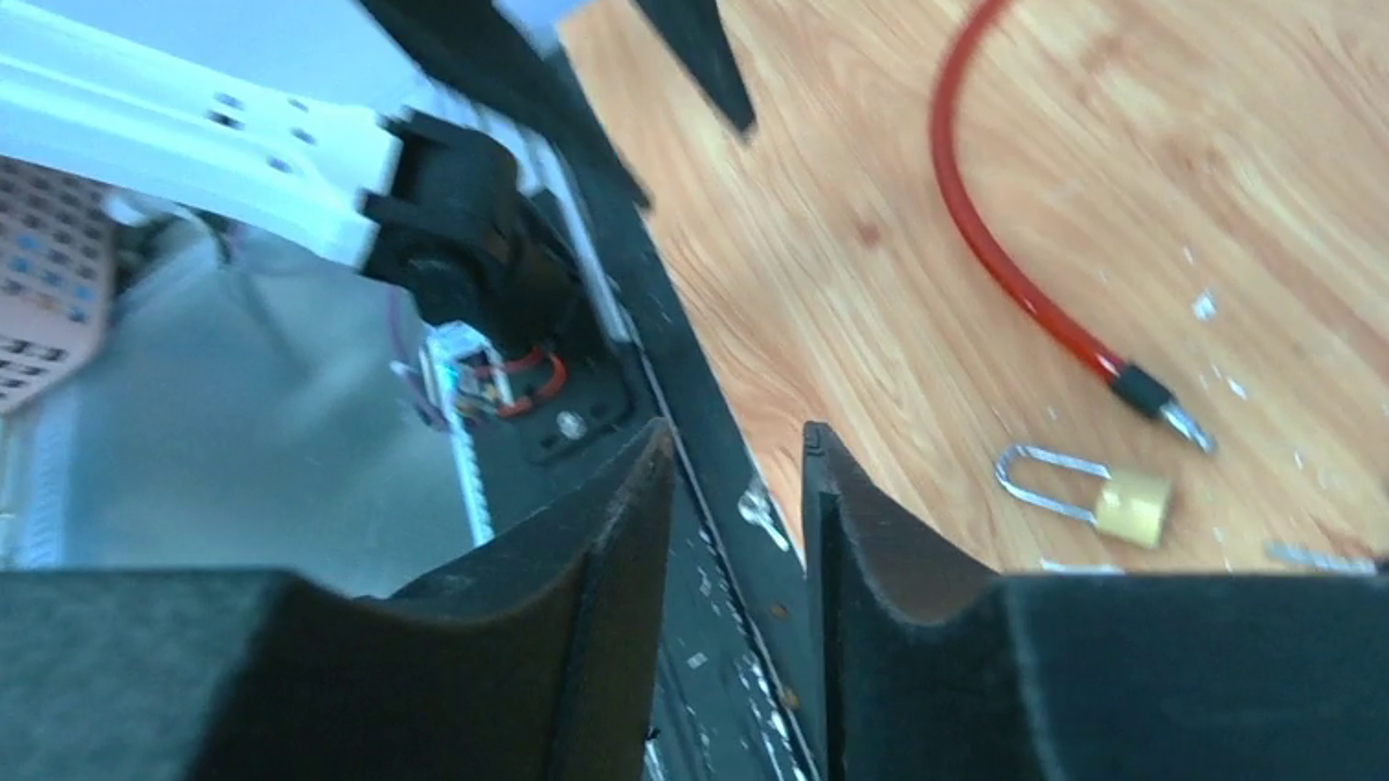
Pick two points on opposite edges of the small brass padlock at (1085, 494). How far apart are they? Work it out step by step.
Physical span ≈ 7.2 cm
Endpoints: (996, 472), (1165, 515)
Span in pixels = √((1165 − 996)² + (515 − 472)²) = 174 px
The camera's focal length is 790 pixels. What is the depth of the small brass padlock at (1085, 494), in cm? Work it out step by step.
Distance from the camera = focal length × physical span / span in pixels = 790 × 7.2 / 174 = 32.7 cm
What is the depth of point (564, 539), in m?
0.090
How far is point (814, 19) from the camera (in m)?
0.540
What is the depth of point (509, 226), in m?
0.415
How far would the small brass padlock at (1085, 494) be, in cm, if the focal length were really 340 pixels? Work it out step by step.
Distance from the camera = focal length × physical span / span in pixels = 340 × 7.2 / 174 = 14.1 cm
